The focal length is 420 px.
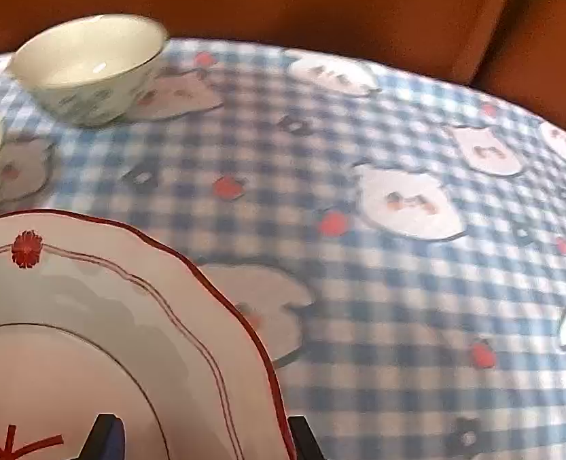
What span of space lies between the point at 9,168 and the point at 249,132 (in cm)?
20.1

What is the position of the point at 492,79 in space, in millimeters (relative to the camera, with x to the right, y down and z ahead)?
(283, -210, 485)

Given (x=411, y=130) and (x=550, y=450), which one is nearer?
(x=550, y=450)

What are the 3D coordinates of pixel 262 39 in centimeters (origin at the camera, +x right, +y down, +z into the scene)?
(-1.3, -21.9, 44.4)

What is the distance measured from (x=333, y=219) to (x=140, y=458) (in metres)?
0.229

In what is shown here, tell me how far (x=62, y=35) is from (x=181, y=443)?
13.96 inches

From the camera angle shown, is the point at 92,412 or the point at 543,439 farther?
the point at 543,439

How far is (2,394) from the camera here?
10.7 centimetres

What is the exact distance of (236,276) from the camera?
261mm

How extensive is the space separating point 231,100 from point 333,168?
0.379 ft

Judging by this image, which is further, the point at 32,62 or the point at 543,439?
the point at 32,62

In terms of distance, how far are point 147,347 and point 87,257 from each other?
0.113 ft

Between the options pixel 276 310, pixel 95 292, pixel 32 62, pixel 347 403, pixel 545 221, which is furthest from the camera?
pixel 545 221

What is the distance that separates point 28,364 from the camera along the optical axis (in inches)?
4.50

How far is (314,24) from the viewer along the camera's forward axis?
1.408ft

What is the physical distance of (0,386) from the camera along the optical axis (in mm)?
108

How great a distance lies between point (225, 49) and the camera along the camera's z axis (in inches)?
16.79

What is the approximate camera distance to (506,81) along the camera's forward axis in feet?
1.575

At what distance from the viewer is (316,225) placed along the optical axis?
11.80 inches

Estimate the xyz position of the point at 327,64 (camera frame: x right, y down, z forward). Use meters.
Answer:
(0.055, -0.187, 0.444)

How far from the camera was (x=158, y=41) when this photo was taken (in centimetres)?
30.4

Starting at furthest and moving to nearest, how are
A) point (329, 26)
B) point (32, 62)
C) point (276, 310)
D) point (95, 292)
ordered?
1. point (329, 26)
2. point (32, 62)
3. point (276, 310)
4. point (95, 292)

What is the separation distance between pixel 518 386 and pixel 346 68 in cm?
35.7
